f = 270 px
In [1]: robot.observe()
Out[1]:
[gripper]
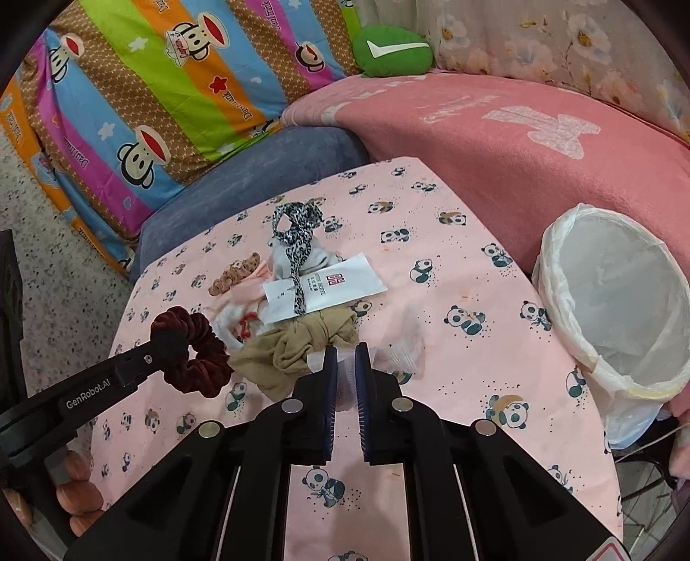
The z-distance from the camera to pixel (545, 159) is 0.27 m.
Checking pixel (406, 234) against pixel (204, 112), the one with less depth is pixel (406, 234).
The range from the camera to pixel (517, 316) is 0.20 m.
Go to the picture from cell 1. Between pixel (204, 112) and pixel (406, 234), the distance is 0.85 m.
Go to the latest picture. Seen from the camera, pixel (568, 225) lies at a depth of 0.22 m.
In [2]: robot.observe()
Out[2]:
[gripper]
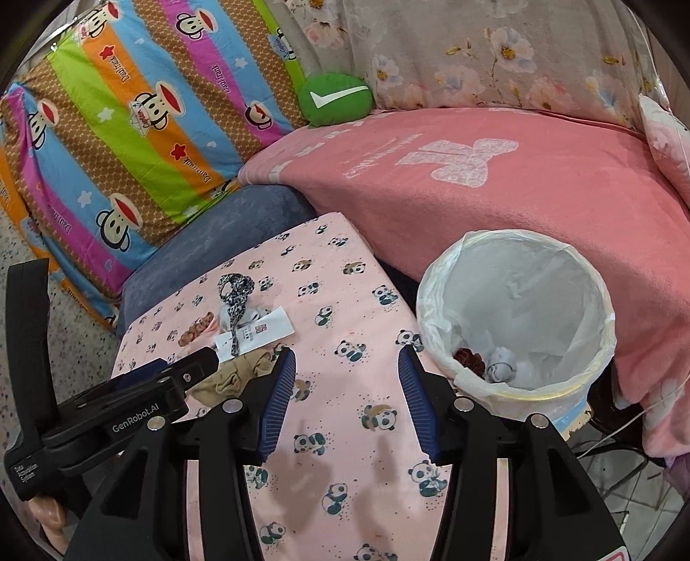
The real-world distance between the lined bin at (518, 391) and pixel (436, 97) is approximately 1.10 m.
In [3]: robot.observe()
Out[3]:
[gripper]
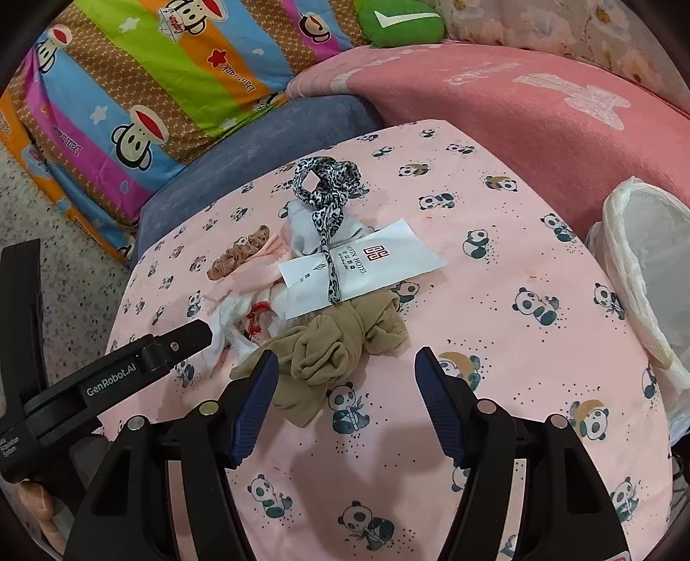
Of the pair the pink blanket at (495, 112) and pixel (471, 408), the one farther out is the pink blanket at (495, 112).
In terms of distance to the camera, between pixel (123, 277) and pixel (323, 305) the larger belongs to pixel (123, 277).
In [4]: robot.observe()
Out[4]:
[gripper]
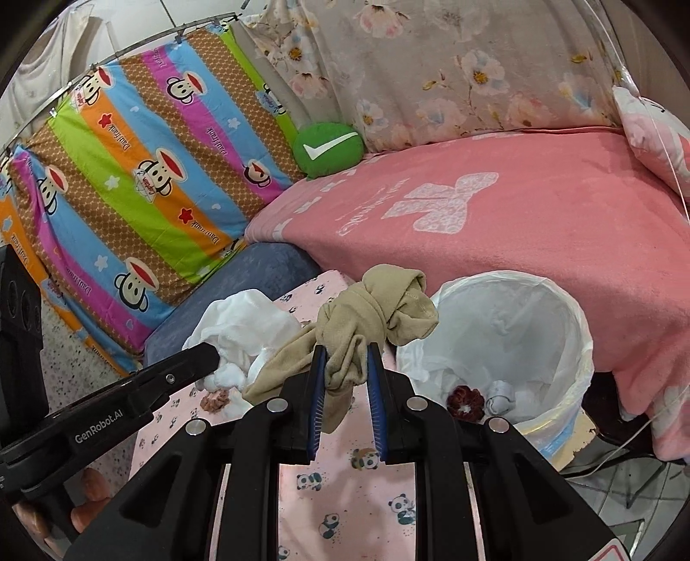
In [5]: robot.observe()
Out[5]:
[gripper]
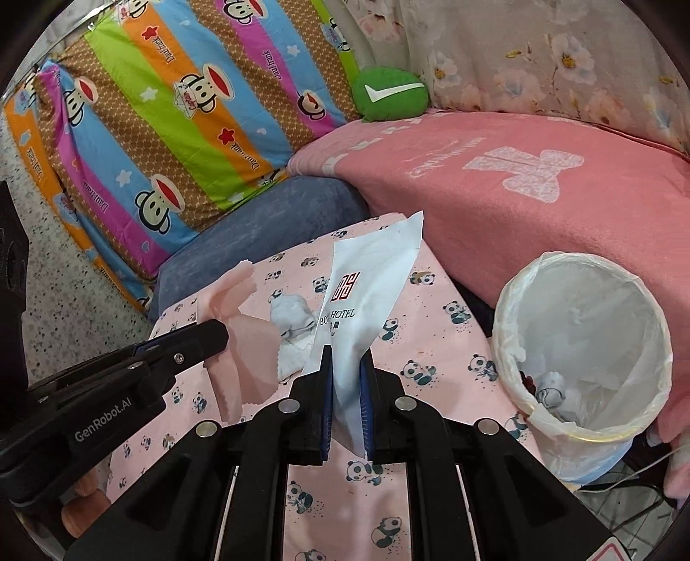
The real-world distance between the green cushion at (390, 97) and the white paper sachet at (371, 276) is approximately 1.20 m.
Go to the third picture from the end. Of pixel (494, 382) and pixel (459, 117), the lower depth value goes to pixel (494, 382).
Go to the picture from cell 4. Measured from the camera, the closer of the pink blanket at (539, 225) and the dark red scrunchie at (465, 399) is the pink blanket.
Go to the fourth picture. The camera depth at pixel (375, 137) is 1.09 m.
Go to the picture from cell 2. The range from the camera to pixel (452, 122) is 0.65 m.
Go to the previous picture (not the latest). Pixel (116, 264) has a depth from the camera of 0.75 m.
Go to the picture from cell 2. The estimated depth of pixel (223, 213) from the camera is 0.87 m.
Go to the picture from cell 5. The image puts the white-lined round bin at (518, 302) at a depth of 0.26 m.
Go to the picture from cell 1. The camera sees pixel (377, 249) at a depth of 0.30 m.
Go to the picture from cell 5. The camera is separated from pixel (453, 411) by 0.22 m.
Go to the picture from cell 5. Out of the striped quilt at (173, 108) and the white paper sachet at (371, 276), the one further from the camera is the striped quilt.
